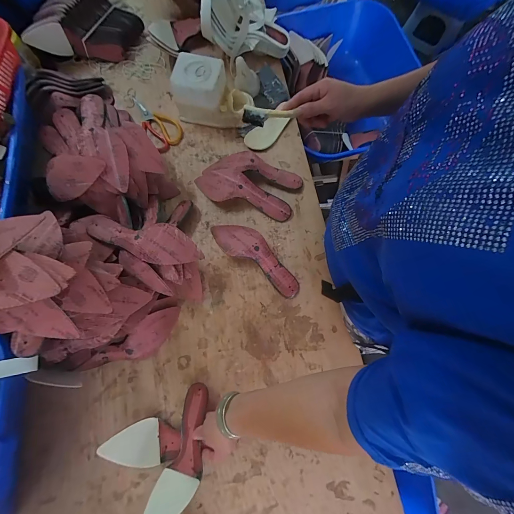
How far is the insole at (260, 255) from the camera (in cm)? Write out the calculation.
Edge pixels: (212, 226), (299, 291)
Physical size parallel to the image plane ≈ 25.8 cm
Apparent size = √((299 − 212)² + (291 − 226)²) = 109 px
Focal length ≈ 270 px
Distance from the camera = focal length × physical size ÷ apparent size = 270 × 25.8 ÷ 109 = 63.9 cm
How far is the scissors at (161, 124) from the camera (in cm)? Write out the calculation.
Edge pixels: (133, 96), (169, 149)
Physical size parallel to the image plane ≈ 17.4 cm
Apparent size = √((169 − 133)² + (149 − 96)²) = 64 px
Distance from the camera = focal length × physical size ÷ apparent size = 270 × 17.4 ÷ 64 = 73.4 cm
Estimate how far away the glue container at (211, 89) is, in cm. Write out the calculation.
Edge pixels: (172, 98), (252, 98)
Physical size parallel to the image plane ≈ 20.7 cm
Apparent size = 252 − 172 = 80 px
Distance from the camera = focal length × physical size ÷ apparent size = 270 × 20.7 ÷ 80 = 69.9 cm
